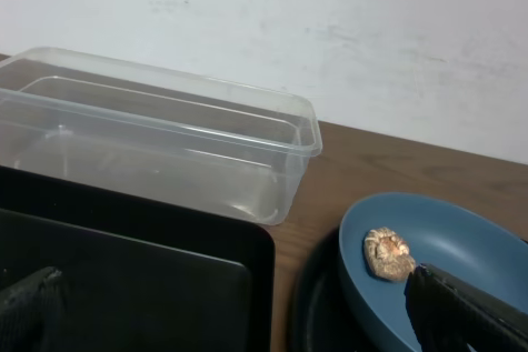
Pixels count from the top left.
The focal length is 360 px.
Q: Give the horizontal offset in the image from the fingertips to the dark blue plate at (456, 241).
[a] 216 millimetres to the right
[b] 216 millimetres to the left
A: [a] 216 millimetres to the right
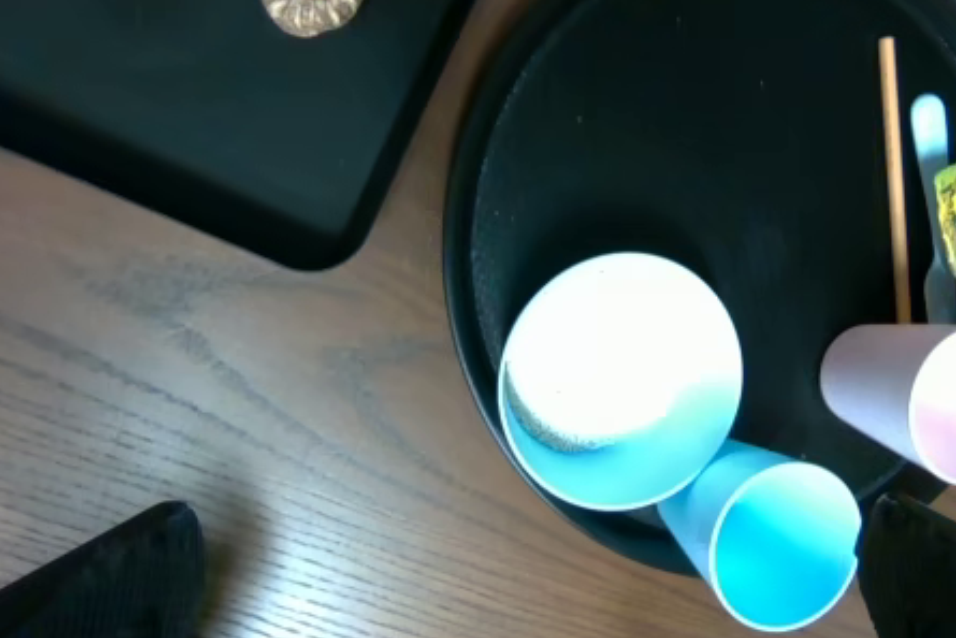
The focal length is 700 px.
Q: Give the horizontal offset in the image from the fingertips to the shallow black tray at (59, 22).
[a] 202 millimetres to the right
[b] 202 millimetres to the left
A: [b] 202 millimetres to the left
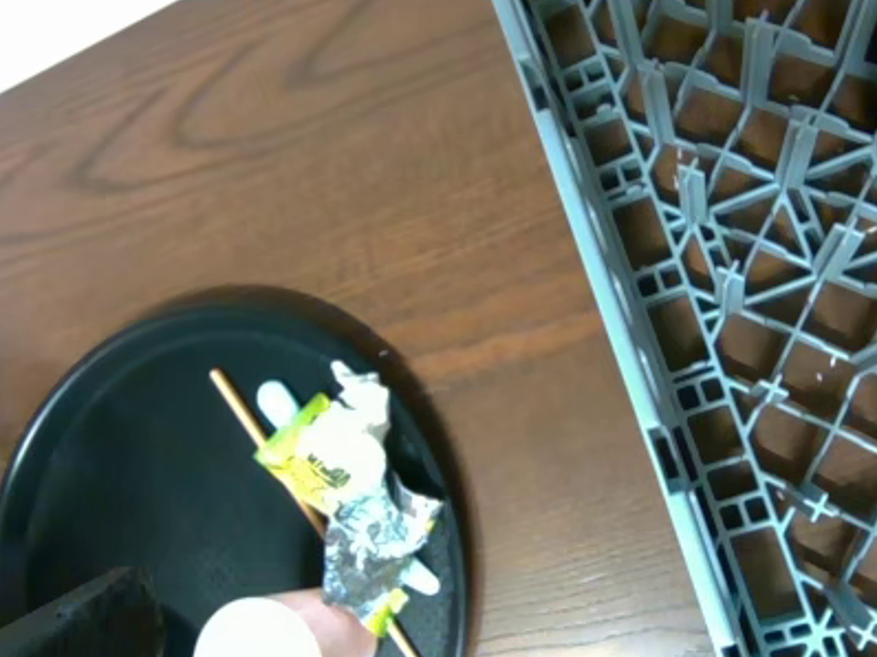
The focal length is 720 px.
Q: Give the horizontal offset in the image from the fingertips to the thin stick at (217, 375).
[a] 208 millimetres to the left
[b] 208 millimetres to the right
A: [a] 208 millimetres to the left
